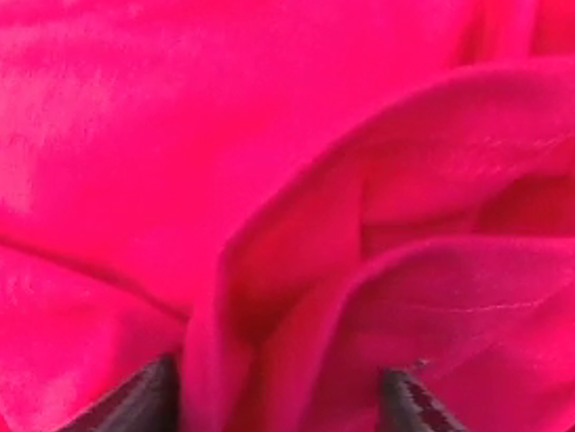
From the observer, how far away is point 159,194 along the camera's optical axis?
6.14 inches

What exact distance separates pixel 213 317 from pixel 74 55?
0.052 m

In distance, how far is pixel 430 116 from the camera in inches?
5.84

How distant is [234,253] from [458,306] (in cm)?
4.3

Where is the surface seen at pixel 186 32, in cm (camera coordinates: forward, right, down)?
(15.2, -1.8, -3.3)

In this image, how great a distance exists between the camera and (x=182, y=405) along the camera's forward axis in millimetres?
146

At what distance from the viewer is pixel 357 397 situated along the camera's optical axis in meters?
0.158

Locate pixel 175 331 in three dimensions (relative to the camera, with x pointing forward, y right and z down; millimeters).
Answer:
(156, -21, 22)

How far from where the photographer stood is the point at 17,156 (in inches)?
5.84

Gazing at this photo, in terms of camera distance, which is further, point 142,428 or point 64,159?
point 64,159

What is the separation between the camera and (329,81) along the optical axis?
0.522 ft

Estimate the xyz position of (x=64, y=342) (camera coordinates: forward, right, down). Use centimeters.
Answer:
(15.2, -4.1, 2.4)

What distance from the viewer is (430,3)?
16.0 centimetres

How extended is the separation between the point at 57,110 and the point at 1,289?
0.110 feet

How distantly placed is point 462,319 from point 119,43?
81mm

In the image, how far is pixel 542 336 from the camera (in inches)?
6.44

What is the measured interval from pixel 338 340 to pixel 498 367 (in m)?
0.035

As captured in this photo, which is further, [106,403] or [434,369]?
[434,369]

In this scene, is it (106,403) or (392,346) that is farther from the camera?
(392,346)

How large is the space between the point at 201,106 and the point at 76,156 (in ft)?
0.079

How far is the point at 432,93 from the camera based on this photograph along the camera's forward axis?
0.145 m
